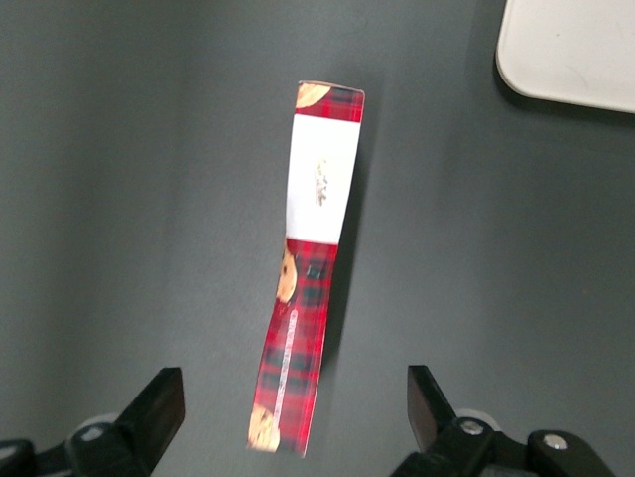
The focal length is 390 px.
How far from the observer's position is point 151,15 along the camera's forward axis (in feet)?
0.999

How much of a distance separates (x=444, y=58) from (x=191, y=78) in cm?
20.3

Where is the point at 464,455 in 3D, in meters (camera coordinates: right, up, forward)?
(0.035, -0.051, 0.091)

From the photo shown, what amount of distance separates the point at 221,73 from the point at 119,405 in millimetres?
298

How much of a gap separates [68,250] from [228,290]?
140mm

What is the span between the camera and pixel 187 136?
0.318 meters

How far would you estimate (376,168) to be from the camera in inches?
12.47

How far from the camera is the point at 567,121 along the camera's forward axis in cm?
30.8

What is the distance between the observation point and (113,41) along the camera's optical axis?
308 millimetres

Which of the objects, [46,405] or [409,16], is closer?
[409,16]

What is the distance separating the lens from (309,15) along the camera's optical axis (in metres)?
0.300

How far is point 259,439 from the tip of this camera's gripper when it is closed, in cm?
10.6

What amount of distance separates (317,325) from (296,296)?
0.071ft

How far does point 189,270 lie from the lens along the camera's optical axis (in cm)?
32.9

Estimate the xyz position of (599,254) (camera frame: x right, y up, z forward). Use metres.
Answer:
(0.234, -0.009, 0.320)

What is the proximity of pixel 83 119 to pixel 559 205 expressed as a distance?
399 millimetres

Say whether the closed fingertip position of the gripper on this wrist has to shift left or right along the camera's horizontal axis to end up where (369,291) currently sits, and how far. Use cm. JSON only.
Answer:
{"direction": "right", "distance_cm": 5.3}

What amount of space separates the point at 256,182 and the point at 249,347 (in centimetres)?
13.9

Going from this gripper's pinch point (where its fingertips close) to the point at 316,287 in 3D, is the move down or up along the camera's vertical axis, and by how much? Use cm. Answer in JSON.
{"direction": "up", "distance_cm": 2.7}

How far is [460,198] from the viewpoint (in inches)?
12.59

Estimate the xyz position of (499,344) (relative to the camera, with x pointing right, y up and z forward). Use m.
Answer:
(0.152, -0.085, 0.324)

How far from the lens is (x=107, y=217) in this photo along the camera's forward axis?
1.057 feet

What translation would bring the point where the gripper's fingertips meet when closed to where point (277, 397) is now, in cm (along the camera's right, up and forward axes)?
(-1.4, -4.2, 7.0)
